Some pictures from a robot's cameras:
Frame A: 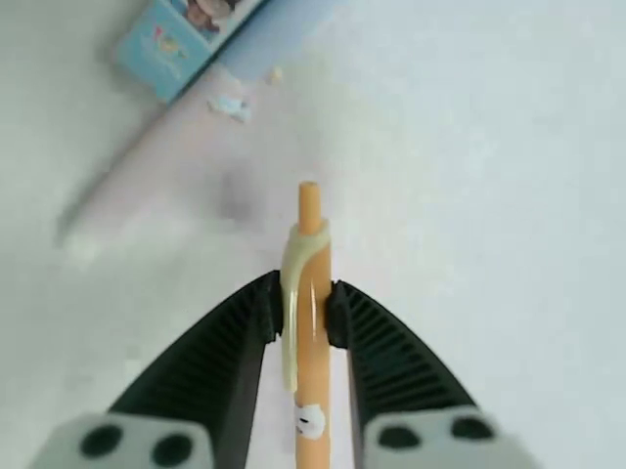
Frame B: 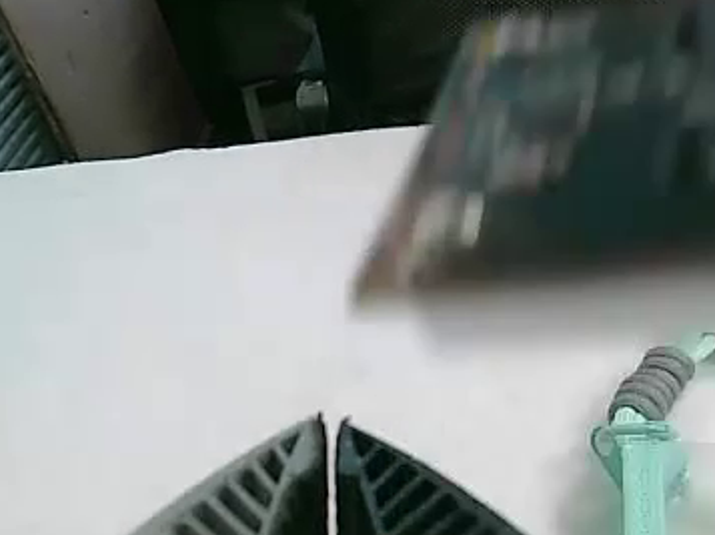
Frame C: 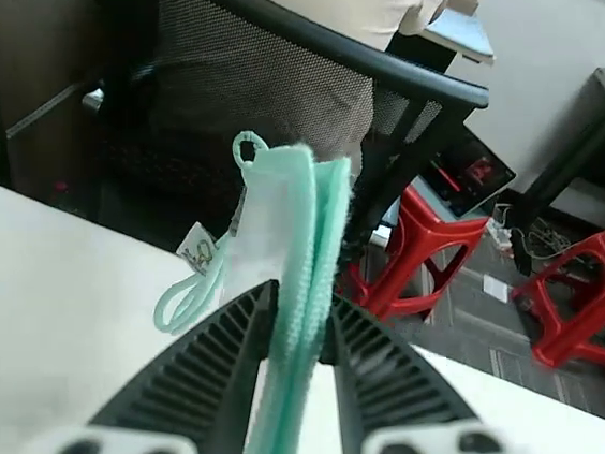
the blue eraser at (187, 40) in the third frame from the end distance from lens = 10.8cm
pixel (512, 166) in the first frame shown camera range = 16.0cm
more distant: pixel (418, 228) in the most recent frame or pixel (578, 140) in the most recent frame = Pixel (578, 140) in the most recent frame
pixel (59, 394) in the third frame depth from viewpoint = 33.8cm
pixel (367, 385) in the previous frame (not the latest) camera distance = 30.1cm
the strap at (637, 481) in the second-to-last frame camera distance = 24.4cm
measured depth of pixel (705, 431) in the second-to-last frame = 26.1cm
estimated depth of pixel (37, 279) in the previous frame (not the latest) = 38.8cm
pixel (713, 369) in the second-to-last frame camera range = 28.0cm
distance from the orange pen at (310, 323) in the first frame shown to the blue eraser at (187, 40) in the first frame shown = 8.2cm
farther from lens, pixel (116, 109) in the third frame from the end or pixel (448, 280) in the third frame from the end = Pixel (448, 280) in the third frame from the end
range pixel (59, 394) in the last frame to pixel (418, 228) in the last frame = 96.2cm
